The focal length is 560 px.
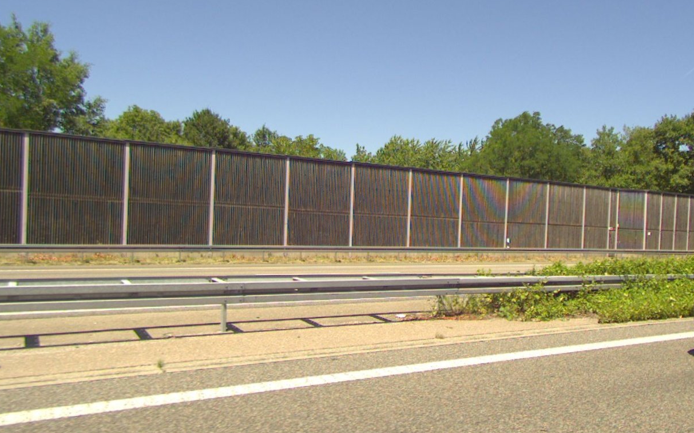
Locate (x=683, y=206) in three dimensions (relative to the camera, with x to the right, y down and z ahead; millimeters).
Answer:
(28548, -817, 47081)

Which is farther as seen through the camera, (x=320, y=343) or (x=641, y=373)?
(x=320, y=343)

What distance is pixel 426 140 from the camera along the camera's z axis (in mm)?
66452

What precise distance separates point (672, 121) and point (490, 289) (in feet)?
160

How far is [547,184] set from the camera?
4013 cm

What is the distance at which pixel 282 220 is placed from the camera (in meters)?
30.3

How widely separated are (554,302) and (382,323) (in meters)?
3.81

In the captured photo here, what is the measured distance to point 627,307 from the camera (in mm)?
5725

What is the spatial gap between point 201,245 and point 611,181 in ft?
116

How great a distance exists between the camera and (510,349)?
7183 mm

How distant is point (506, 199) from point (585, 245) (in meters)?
6.69

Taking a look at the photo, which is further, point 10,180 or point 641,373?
point 10,180

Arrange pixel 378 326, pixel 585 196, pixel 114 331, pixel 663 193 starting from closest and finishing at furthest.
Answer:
pixel 114 331, pixel 378 326, pixel 585 196, pixel 663 193

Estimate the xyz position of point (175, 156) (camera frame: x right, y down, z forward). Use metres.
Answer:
(-8.26, -2.75, 27.47)

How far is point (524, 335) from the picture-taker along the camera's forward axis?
8308mm

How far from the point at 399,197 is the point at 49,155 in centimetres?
1854

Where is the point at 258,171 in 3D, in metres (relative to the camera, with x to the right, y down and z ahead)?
(-4.62, -2.24, 29.55)

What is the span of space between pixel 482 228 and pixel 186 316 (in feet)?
99.6

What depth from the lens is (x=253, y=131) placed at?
60029 millimetres

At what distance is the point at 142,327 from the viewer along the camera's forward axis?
8.07 meters

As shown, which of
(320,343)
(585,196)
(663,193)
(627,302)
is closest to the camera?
(627,302)

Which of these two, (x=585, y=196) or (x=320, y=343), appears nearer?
(x=320, y=343)

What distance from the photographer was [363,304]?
35.6 ft
